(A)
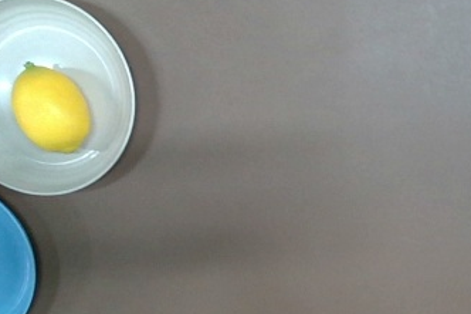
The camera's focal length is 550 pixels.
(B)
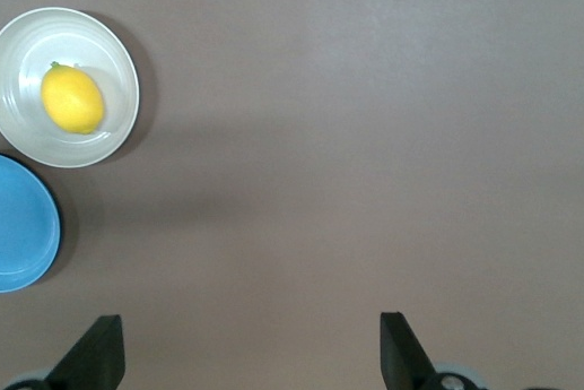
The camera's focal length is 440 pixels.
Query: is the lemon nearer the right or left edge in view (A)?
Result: Left
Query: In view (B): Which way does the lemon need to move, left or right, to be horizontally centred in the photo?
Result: Right
